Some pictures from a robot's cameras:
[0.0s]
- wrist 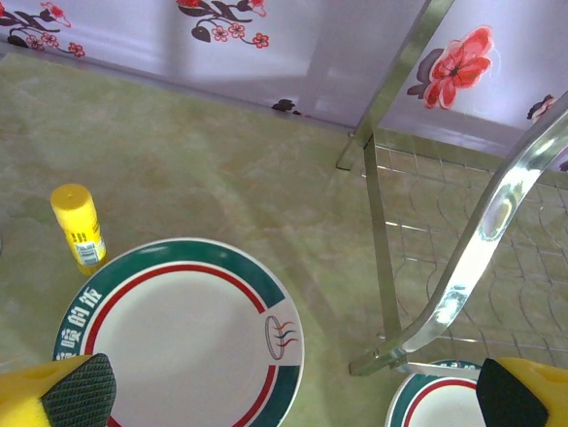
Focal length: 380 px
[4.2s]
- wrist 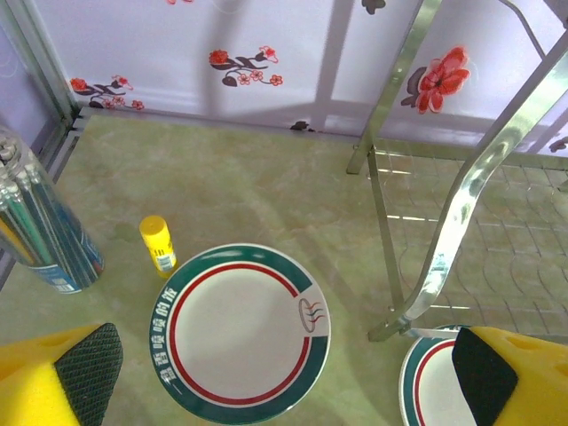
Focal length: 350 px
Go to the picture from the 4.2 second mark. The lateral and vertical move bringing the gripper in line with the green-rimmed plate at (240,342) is 0.055 m to the left and 0.248 m down.
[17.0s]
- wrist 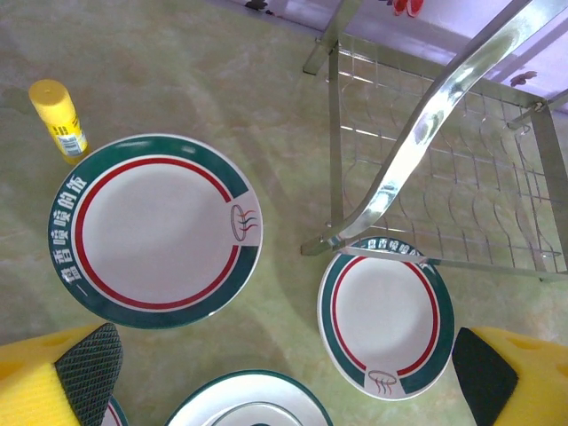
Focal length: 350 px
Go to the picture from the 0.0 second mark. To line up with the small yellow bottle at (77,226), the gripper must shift left.
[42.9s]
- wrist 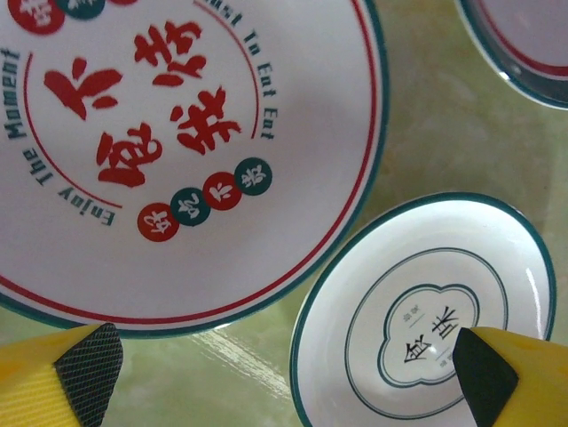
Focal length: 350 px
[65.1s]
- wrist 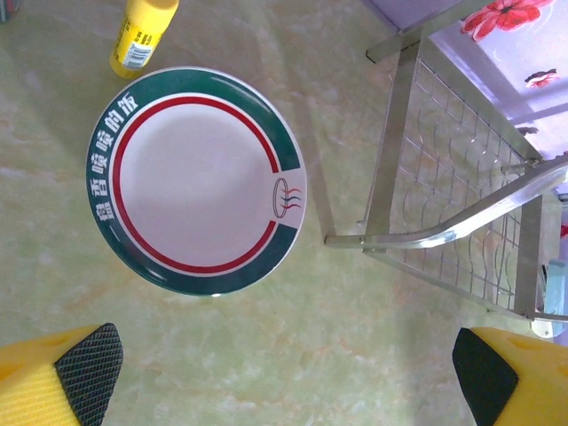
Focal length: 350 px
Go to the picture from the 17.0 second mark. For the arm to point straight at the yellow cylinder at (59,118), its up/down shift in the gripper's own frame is 0.002 m up.
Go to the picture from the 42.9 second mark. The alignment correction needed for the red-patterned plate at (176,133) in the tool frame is 0.051 m to the left and 0.027 m up.
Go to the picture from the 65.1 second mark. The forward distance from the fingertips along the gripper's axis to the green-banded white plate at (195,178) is 0.220 m.
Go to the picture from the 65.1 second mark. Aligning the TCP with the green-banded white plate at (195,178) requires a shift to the left.
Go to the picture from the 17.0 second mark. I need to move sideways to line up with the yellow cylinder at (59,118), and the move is 0.188 m to the left.
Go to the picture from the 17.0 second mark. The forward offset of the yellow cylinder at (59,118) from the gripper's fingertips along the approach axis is 0.211 m.
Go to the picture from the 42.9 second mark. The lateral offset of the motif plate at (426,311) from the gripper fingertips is 0.086 m to the right.
